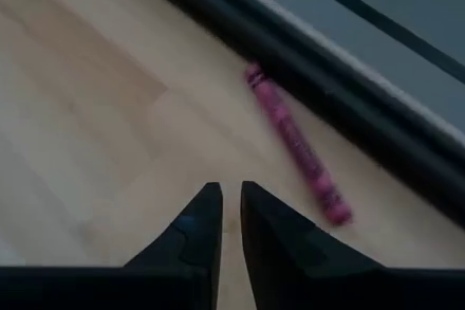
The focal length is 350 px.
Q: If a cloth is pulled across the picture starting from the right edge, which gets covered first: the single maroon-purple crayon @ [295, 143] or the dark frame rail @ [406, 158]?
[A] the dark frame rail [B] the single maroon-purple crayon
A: A
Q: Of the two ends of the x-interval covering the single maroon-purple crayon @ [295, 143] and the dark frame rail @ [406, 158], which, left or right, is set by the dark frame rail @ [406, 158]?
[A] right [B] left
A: A
